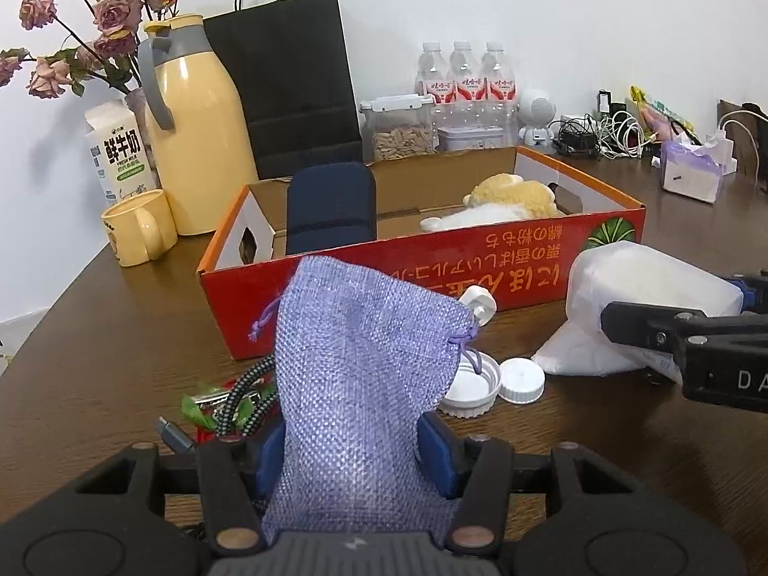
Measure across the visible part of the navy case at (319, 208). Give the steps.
Physical span ≈ 7.1 cm
Endpoints: (286, 211), (375, 203)
Span in pixels = √((375 − 286)² + (211 − 203)²) = 89 px
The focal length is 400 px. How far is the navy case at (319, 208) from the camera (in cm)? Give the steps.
Depth = focal length × physical span / span in pixels = 400 × 7.1 / 89 = 31.9 cm
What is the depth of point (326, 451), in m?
0.118
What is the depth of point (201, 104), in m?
0.424
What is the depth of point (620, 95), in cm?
66.0
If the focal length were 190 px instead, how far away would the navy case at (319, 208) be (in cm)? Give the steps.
Depth = focal length × physical span / span in pixels = 190 × 7.1 / 89 = 15.2 cm
